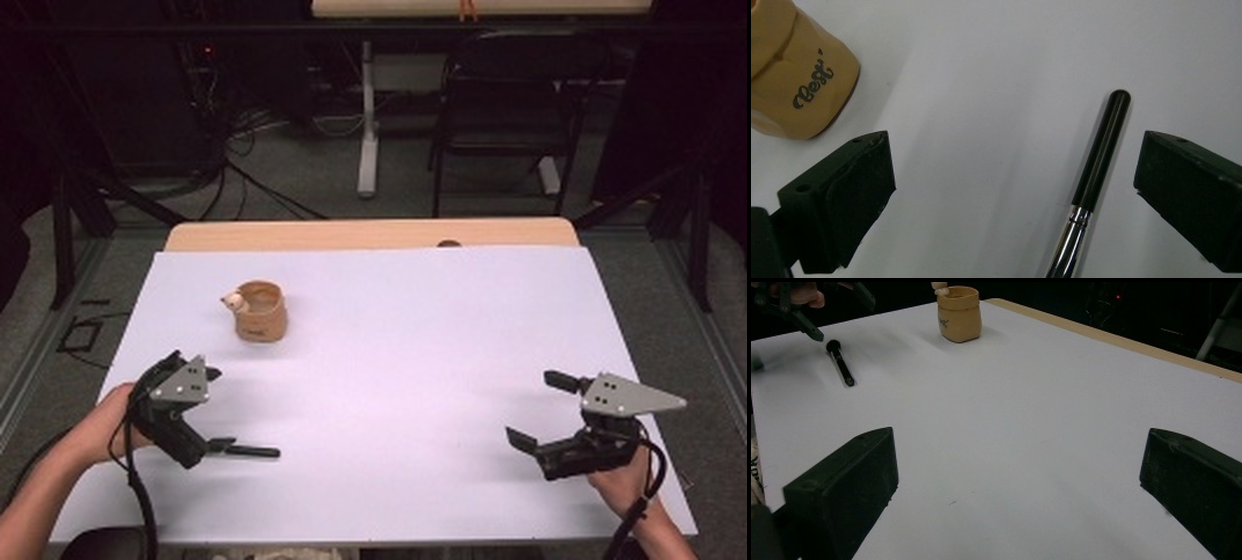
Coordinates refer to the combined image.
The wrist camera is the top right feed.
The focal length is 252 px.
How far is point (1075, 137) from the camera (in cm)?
15.4
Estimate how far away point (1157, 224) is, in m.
0.133
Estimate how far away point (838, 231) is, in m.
0.064
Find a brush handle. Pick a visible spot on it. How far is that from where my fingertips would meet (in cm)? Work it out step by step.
Where the fingertips would meet: at (1019, 143), depth ≈ 11.2 cm
Brush handle: at (1098, 168), depth ≈ 13.8 cm
Forward = object depth - fingertip depth = 13.8 - 11.2 = 2.6 cm
Right of the fingertips ≈ 4.6 cm
Down from the fingertips ≈ 1.4 cm
Total distance = √(forward² + right² + down²) = √(2.6² + 4.6² + 1.4²) = 5.5 cm
